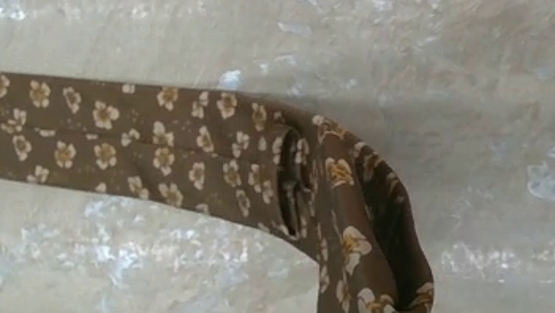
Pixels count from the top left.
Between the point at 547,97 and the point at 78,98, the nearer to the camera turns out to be the point at 547,97.
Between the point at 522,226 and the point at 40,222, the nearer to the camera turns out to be the point at 522,226.
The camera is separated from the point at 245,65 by 30 centimetres.
